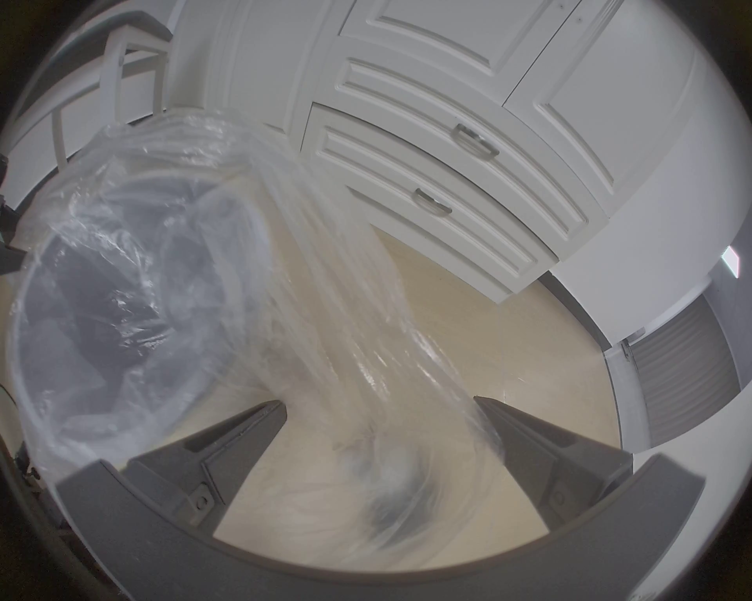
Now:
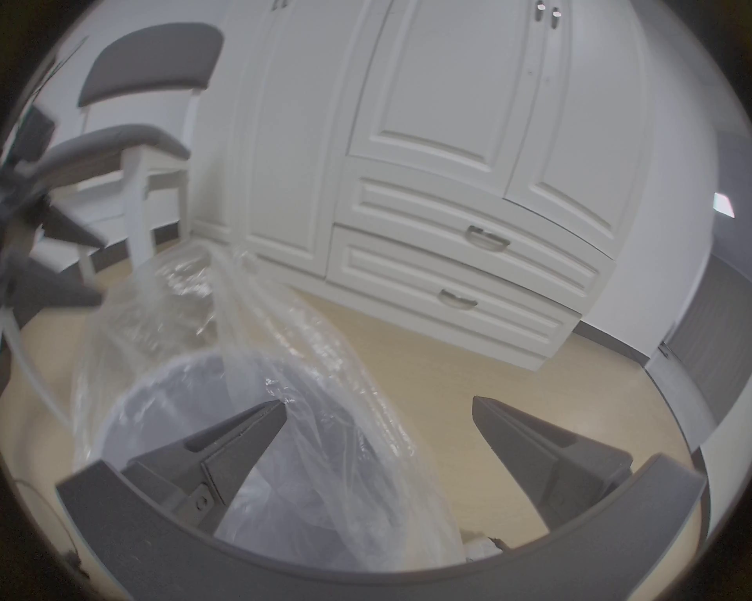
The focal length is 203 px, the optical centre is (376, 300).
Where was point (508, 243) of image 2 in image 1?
[496, 153]
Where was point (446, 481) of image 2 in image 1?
[378, 375]
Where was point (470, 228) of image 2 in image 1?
[459, 126]
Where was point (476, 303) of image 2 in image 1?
[451, 211]
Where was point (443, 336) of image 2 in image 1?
[411, 242]
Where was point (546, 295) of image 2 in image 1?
[526, 223]
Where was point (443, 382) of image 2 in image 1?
[399, 283]
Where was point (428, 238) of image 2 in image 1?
[411, 129]
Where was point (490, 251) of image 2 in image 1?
[476, 157]
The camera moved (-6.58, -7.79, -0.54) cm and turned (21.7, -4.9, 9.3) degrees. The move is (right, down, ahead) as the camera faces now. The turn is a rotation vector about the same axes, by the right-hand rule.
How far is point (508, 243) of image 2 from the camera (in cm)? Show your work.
Match in image 1: (496, 153)
Lens distortion: too large to triangulate
Depth by eye: about 43.1 cm
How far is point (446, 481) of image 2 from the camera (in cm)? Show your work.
Match in image 1: (378, 375)
Lens distortion: too large to triangulate
Depth by eye: about 28.3 cm
